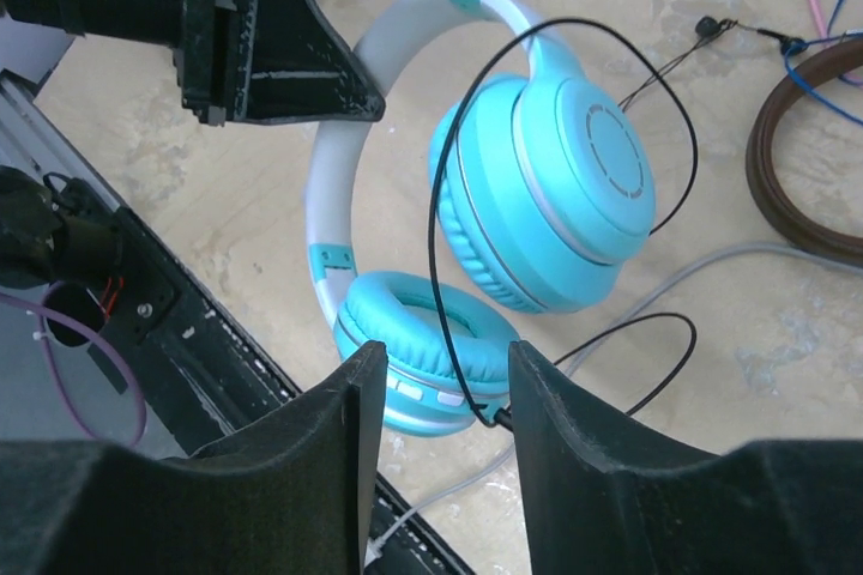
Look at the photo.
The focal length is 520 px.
To correct an aim that landed on the brown headband at pixel (846, 56) when the white plastic headband at pixel (380, 50) was the target, which way in the image should it move, right or left?
Answer:
left
Setting something down next to the white plastic headband at pixel (380, 50) but not between the white plastic headband at pixel (380, 50) and the brown headband at pixel (846, 56), which side of the white plastic headband at pixel (380, 50) should it go, left or right?
Answer:
left
